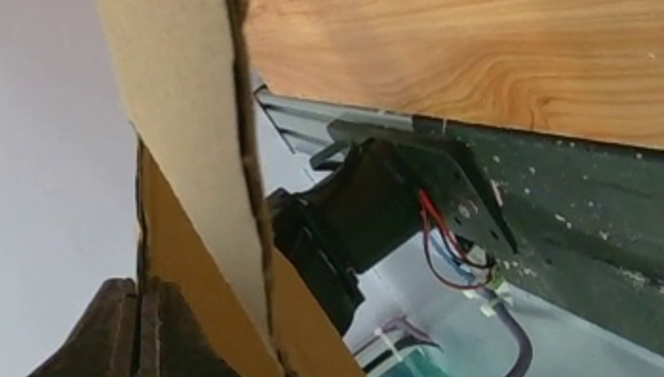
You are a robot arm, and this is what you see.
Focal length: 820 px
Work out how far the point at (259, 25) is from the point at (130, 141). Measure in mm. About 211 mm, straight-line.
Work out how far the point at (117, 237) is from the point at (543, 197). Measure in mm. About 489 mm, straight-line.
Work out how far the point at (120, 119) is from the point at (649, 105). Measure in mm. About 565 mm, straight-line.
